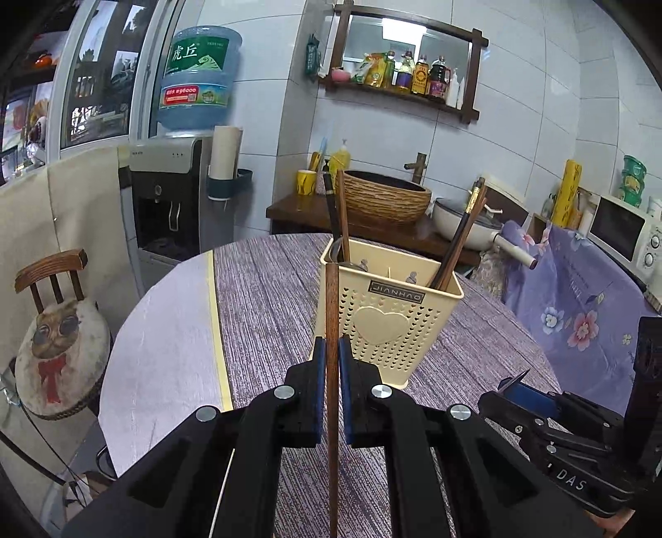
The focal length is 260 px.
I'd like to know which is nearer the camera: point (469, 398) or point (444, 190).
point (469, 398)
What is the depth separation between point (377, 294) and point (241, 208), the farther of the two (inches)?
28.0
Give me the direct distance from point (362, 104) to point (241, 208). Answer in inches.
29.7
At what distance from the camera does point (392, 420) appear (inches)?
2.5
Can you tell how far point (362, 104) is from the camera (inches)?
39.5
